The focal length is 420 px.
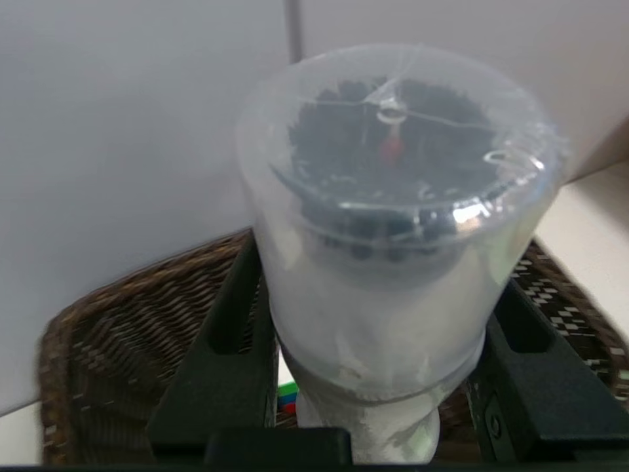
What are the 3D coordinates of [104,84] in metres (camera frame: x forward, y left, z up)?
(0.194, 0.095, 0.069)

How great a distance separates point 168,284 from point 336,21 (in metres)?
0.186

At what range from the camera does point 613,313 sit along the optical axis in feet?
1.125

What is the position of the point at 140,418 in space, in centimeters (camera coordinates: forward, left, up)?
(28.1, 11.5, -12.1)

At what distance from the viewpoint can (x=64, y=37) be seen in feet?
0.577

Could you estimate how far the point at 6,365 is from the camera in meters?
0.293

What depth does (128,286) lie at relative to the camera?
0.877ft

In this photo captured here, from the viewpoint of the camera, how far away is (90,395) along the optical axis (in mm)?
243

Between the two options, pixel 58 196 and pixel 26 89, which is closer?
pixel 26 89

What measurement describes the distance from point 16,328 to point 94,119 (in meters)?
0.159

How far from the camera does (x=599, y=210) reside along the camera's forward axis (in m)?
0.412

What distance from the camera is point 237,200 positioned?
274 millimetres

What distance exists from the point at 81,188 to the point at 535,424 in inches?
9.04

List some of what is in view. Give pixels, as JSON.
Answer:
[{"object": "bottle", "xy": [394, 263]}]

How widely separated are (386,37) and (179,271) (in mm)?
188

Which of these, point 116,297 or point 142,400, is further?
point 142,400

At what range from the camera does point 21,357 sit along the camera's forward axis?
294 mm

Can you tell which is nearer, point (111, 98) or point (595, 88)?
point (111, 98)
